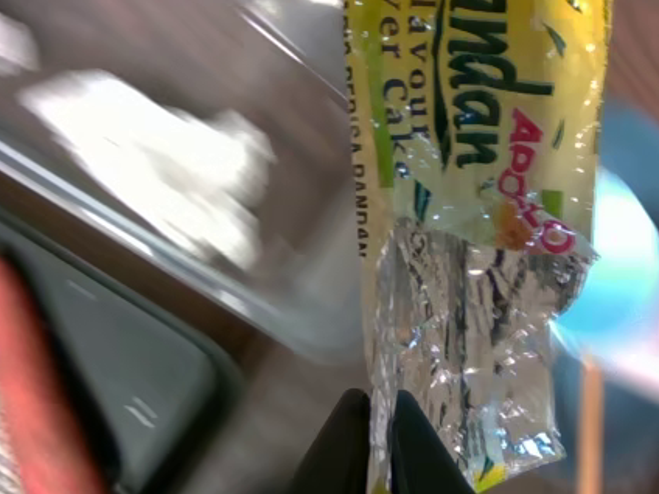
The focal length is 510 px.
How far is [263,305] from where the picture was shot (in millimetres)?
258

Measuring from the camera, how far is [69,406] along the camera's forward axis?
0.223 m

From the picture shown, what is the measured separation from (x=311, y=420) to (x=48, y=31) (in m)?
0.221

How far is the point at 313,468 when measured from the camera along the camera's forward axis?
2.57 inches

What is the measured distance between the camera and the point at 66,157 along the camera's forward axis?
0.763 ft

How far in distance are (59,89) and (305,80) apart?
0.114 metres

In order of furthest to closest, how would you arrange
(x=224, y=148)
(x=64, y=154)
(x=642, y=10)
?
(x=642, y=10) > (x=224, y=148) > (x=64, y=154)

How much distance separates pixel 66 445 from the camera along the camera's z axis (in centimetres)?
21.3

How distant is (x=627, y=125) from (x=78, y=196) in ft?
0.957

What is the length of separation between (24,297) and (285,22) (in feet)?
0.585

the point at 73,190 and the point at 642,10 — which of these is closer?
the point at 73,190

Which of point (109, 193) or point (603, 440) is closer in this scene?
point (109, 193)

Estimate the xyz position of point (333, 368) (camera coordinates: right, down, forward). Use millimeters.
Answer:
(3, 64, 269)

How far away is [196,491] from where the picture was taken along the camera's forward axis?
0.816ft

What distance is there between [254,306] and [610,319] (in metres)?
0.172

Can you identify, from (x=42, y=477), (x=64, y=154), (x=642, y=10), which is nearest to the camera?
(x=42, y=477)

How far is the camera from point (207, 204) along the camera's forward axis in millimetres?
251

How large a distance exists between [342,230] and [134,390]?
125 millimetres

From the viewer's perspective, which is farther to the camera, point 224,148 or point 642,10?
point 642,10

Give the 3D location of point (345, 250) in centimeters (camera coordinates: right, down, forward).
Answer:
(0.9, 0.2, 27.1)

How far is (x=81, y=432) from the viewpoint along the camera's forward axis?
0.733ft

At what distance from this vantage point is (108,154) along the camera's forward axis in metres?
0.238

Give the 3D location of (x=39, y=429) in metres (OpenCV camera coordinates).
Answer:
(-0.114, 0.072, 0.209)
